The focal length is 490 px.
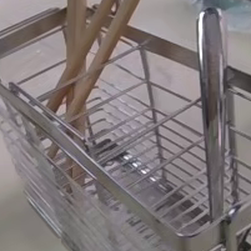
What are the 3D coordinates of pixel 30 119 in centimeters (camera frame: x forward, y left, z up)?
(21.1, 4.1, 0.3)

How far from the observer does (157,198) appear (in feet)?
1.168

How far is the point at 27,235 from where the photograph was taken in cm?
35.8

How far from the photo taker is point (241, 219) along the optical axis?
0.165 meters

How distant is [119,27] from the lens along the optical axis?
243 mm

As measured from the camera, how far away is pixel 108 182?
0.617ft

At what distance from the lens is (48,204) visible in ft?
1.091

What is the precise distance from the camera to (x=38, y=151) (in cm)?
28.5

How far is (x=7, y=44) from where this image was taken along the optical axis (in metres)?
0.273

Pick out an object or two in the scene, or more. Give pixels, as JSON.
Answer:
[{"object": "metal spoon", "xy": [212, 108]}]
